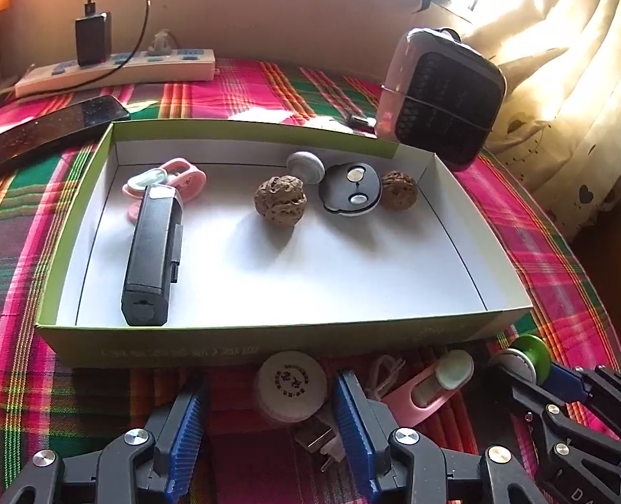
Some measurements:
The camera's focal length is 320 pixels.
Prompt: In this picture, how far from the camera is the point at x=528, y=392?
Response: Estimated at 0.124 metres.

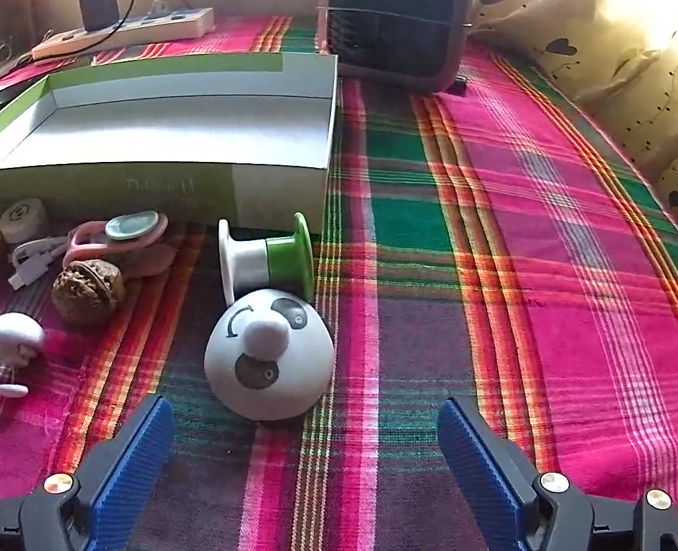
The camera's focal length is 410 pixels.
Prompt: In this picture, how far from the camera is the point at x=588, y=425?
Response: Estimated at 0.128 metres.

